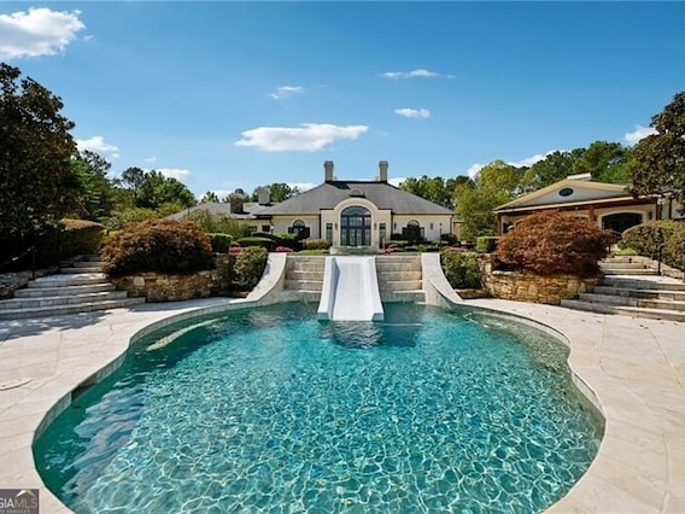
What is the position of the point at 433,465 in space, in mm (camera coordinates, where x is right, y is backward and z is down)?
(919, -3583, 2090)

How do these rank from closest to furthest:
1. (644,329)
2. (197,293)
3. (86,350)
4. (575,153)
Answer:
1. (86,350)
2. (644,329)
3. (197,293)
4. (575,153)

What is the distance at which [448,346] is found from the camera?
7575 mm

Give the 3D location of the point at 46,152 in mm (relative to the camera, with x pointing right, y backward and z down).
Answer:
(-8313, -10257, -2935)

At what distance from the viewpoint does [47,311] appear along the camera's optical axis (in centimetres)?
929

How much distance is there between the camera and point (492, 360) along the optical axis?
6.71 meters

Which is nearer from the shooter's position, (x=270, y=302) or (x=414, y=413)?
(x=414, y=413)

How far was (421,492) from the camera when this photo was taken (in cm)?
318

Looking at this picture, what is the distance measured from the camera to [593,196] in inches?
912

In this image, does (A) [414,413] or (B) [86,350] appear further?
(B) [86,350]

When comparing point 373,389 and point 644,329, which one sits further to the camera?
point 644,329

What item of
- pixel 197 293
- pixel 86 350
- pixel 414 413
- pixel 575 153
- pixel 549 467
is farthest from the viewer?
pixel 575 153

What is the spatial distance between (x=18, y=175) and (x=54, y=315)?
391cm

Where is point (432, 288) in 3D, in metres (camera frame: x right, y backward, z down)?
(3.23, -12.78, 1.14)

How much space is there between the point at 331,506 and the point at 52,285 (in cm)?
1158

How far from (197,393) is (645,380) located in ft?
20.8

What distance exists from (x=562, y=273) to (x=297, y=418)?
9974 millimetres

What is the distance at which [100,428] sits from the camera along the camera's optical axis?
4296mm

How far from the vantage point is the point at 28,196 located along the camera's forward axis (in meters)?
9.99

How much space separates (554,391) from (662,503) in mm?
2802

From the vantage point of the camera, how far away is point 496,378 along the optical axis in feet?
19.2

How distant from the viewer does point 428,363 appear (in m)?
6.58

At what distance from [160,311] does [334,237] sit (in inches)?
687
